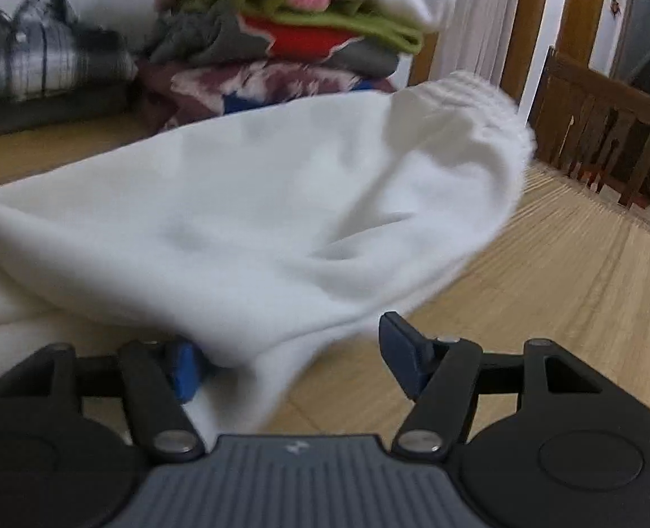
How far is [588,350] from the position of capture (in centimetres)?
25.9

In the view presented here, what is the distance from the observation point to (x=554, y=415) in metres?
0.063

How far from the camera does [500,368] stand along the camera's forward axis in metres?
0.094

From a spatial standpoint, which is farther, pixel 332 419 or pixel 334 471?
pixel 332 419

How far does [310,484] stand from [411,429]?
2.3 cm

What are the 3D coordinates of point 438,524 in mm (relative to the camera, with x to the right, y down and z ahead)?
(15, 32, 44)

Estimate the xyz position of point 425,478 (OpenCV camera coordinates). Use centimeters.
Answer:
(1.4, 3.0, 5.2)

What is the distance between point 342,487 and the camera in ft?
0.165

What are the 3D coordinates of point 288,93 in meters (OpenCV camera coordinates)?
(-0.032, -0.156, 0.362)

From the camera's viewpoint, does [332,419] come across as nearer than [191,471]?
No

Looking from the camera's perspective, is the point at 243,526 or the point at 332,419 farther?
the point at 332,419

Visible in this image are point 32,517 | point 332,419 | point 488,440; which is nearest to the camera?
point 32,517

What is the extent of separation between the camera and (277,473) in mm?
53

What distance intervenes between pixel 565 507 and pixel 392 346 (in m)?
0.081

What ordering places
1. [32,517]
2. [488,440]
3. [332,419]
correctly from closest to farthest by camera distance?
[32,517] → [488,440] → [332,419]

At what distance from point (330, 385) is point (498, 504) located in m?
0.164

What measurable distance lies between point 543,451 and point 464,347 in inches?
1.86

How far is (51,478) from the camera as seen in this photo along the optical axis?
0.045m

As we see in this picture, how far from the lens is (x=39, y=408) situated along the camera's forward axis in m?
0.059

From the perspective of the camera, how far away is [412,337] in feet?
0.370

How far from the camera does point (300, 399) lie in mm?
195

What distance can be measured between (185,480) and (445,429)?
1.69 inches
